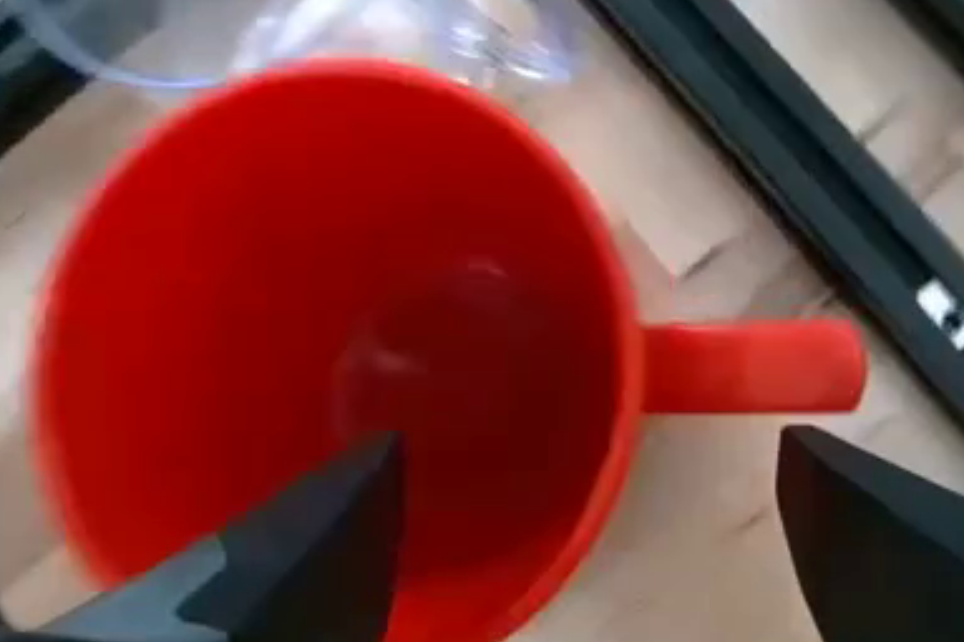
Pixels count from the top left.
gripper approach offset of the red mug: 78mm
the red mug left/right of gripper: left
